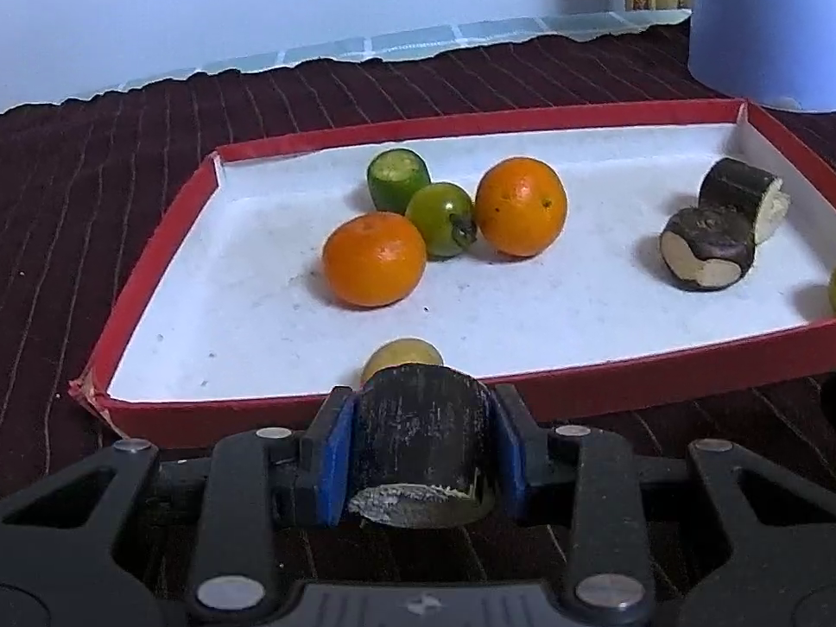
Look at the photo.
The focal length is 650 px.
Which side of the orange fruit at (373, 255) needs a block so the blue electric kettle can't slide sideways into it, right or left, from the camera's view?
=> right
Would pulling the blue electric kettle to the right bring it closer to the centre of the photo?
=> no
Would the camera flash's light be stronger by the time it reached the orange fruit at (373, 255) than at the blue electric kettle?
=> yes
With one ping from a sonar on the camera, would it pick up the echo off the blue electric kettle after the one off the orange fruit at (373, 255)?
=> yes
